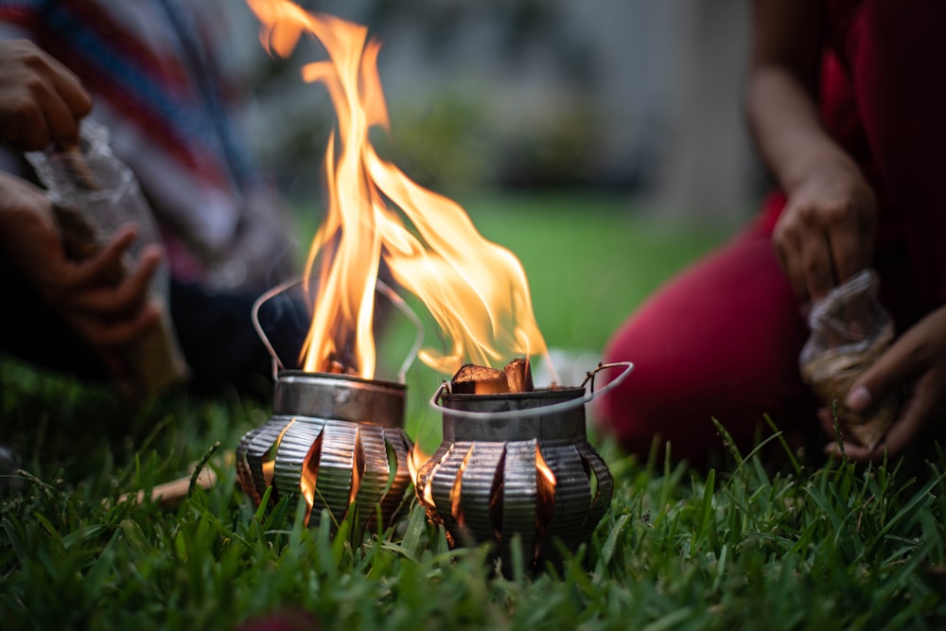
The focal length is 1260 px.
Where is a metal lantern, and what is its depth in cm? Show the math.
Position in the image: (331, 441)
Edges: (286, 288), (341, 520)
Span in pixels = sqrt((341 - 286)^2 + (520 - 288)^2) = 238 px
Real span ≈ 14.7 cm
Depth = focal length * real span / span in pixels = 1260 * 14.7 / 238 = 77.8 cm
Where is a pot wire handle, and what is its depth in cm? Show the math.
Position in the image: (539, 409)
Edges: (431, 407), (632, 369)
Span in pixels = sqrt((632 - 431)^2 + (407 - 369)^2) = 205 px
Real span ≈ 11.9 cm
Depth = focal length * real span / span in pixels = 1260 * 11.9 / 205 = 73.1 cm
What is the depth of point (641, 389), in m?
1.076
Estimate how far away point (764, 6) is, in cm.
104.6
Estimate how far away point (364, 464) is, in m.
0.762
